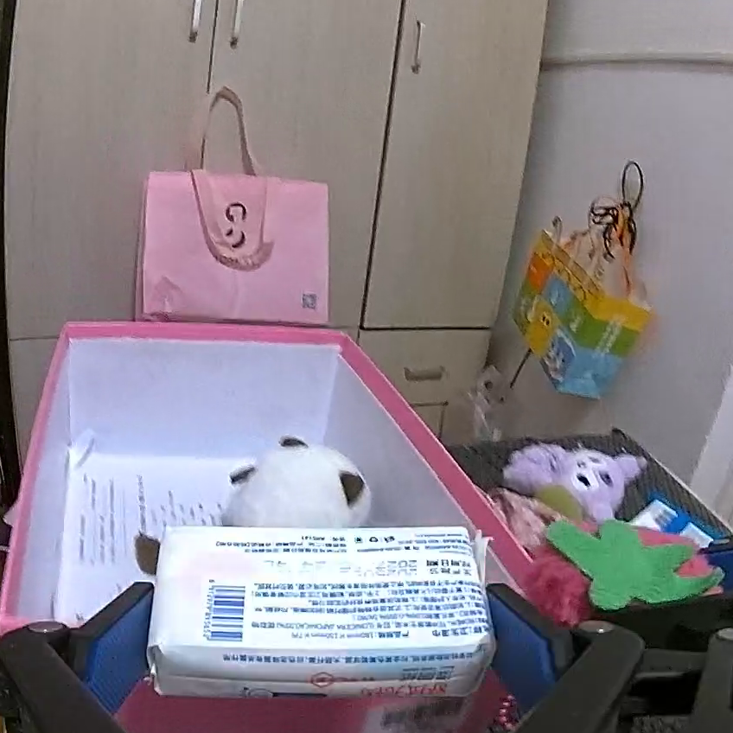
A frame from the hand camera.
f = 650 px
(1) Depth from the camera, the pink box seen at (218, 341) as reference: is the pink tote bag seen at (238, 246) closer or farther?
A) farther B) closer
Solution: A
(2) To reach the pink tote bag seen at (238, 246) in this image, which way should the tissue pack go vertically?
A) up B) down
Solution: A
(3) Is the pink box seen at (218, 341) down or up from the tissue pack, going by the image?
A) up B) down
Solution: A
(4) depth check: moving the tissue pack to the pink box seen at (218, 341), does it go closer to the camera or farther from it?
A) closer B) farther
Solution: B
(5) Looking at the picture, is the panda plush down or up from the pink tote bag seen at (238, 246)? Just say which.
A) down B) up
Solution: A
(6) Would a robot that picked up the panda plush and carried it to the tissue pack need to move it farther from the camera or closer to the camera?
A) closer B) farther
Solution: A
(7) Which way must the pink box seen at (218, 341) move to be centred horizontally in the photo, right or left?
A) left B) right
Solution: B
